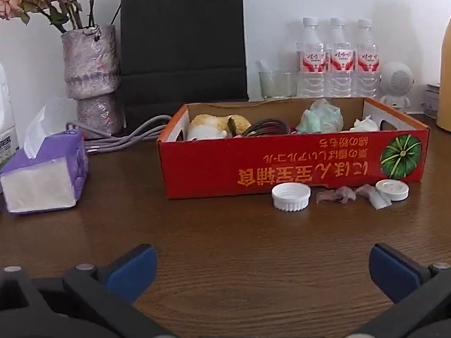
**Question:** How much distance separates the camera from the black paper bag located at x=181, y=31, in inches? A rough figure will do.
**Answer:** 24

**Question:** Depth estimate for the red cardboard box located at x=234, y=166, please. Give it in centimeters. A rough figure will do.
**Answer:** 37

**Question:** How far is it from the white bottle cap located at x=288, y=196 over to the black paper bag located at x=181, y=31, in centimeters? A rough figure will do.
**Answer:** 42

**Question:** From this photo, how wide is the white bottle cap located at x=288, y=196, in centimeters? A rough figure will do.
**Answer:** 4

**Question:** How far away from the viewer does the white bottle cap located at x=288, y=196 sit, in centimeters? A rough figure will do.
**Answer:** 35

